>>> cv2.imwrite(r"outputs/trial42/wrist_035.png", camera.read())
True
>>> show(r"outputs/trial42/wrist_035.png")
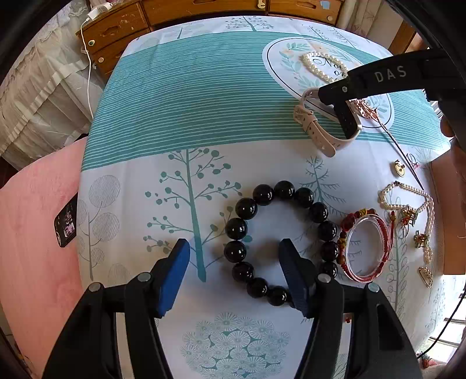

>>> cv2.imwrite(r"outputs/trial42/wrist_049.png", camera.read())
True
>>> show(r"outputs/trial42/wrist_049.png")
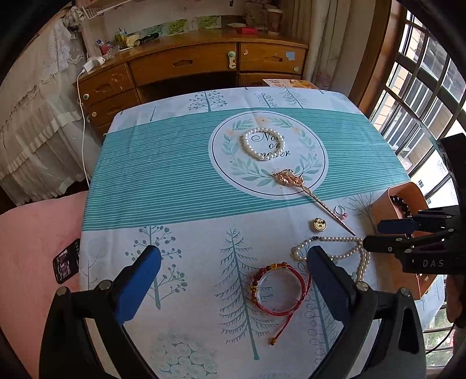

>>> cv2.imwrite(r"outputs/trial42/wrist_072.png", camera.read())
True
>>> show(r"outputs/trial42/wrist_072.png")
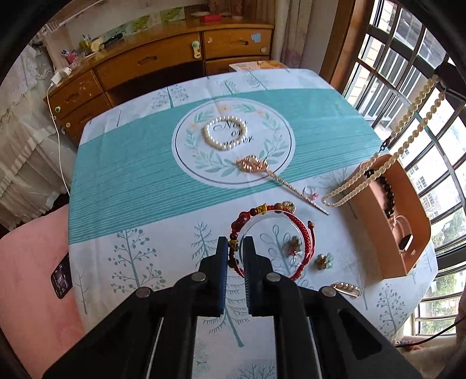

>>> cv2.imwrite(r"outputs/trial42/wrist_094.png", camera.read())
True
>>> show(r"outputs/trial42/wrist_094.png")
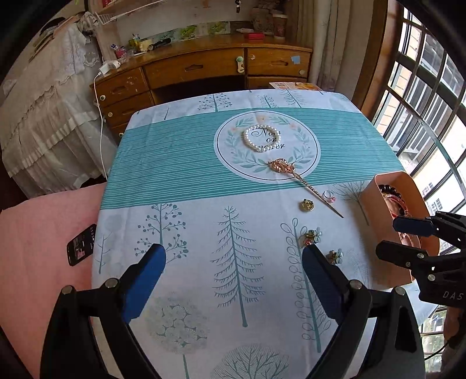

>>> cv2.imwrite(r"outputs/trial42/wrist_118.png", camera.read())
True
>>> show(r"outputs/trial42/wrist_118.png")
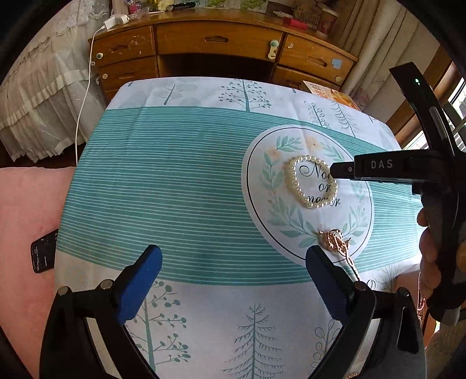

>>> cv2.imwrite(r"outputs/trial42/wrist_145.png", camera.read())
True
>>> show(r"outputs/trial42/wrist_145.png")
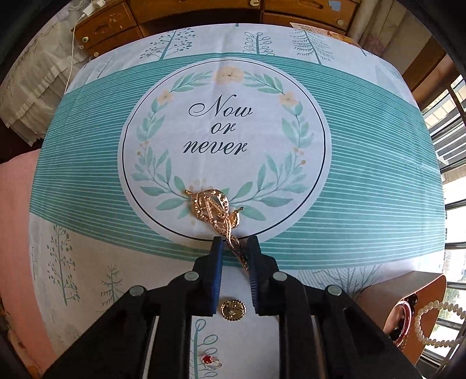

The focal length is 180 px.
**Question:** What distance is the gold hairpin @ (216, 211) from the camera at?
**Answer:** I'd estimate 130 millimetres.

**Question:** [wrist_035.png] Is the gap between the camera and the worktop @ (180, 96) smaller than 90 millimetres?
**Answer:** nope

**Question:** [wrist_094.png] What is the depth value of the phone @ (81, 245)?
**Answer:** Roughly 368 millimetres.

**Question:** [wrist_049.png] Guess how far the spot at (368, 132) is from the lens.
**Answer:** It's about 323 millimetres away.

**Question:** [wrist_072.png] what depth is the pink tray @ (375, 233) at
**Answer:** 194 millimetres from the camera.

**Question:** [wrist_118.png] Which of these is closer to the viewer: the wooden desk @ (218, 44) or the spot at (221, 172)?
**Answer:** The spot at (221, 172) is closest.

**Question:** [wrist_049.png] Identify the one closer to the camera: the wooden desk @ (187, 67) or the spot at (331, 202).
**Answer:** Closer: the spot at (331, 202)

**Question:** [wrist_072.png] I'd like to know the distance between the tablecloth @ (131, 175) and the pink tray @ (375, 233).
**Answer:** approx 384 millimetres

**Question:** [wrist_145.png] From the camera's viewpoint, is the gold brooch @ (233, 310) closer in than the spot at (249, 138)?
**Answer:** yep

